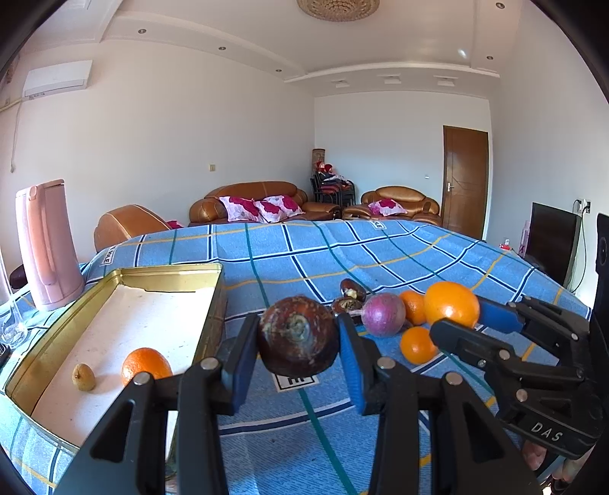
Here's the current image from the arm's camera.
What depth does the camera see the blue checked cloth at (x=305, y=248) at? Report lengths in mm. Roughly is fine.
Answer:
around 456 mm
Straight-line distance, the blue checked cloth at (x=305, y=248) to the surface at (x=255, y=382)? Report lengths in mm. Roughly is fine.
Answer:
around 308 mm
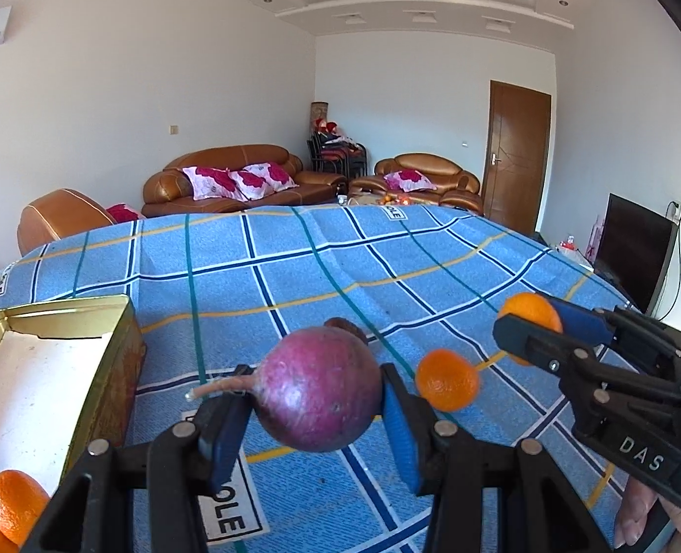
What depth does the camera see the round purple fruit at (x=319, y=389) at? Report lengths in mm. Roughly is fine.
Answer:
around 88 mm
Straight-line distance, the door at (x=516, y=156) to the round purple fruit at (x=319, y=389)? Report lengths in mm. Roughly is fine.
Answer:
around 4441 mm
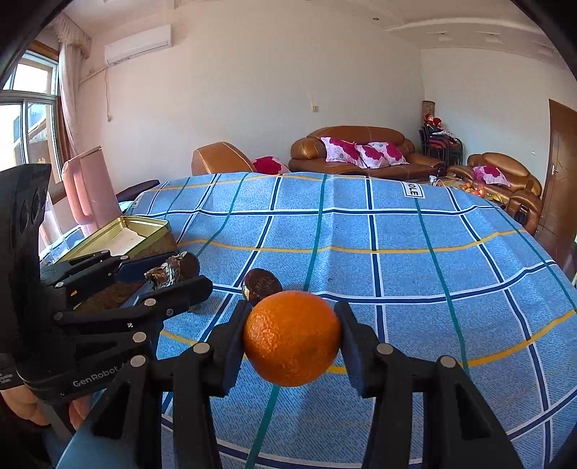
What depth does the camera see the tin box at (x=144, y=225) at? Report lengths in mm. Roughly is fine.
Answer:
around 340 mm
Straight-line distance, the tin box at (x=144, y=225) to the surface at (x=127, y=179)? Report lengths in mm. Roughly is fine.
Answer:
around 2405 mm
